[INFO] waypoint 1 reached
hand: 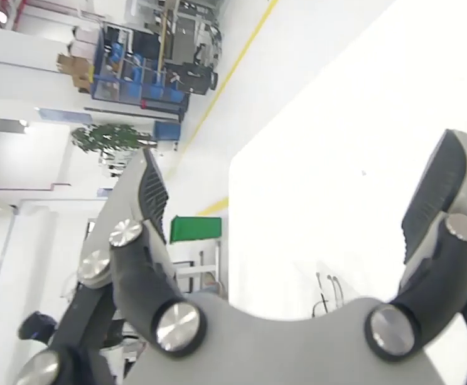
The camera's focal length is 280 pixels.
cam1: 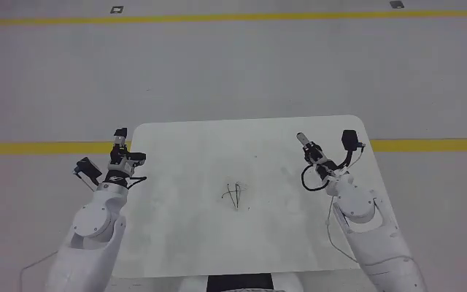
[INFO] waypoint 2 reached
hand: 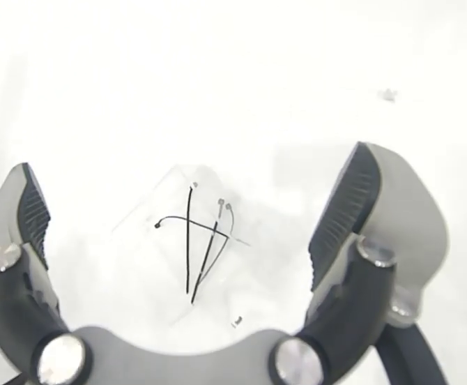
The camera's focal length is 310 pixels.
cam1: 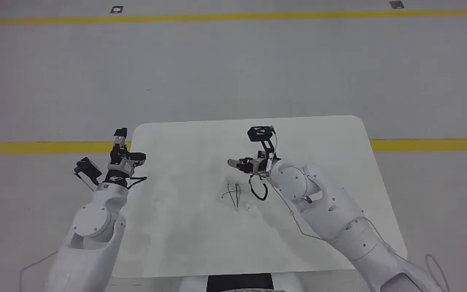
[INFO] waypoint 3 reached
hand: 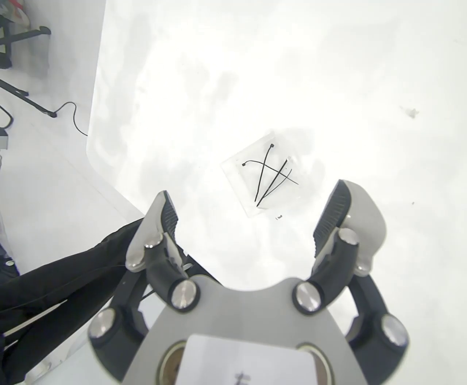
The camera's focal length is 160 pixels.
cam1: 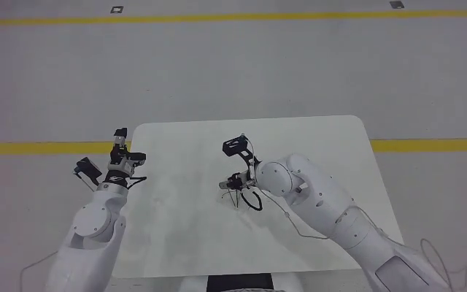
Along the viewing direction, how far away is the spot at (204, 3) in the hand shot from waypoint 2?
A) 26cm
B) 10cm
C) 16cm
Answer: A
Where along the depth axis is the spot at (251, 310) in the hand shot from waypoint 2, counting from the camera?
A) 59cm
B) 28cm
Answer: B
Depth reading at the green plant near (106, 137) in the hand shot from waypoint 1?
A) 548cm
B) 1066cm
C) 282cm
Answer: A
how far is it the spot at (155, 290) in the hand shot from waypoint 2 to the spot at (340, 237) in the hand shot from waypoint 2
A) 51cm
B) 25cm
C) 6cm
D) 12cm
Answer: B
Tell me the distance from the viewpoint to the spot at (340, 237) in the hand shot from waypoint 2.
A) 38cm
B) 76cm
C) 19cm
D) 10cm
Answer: D
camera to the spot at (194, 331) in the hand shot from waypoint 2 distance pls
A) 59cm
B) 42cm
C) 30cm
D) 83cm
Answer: C
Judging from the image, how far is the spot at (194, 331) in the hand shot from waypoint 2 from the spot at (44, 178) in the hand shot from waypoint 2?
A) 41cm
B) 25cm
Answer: B
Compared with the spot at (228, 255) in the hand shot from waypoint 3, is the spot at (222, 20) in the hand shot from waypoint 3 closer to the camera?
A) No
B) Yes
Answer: B
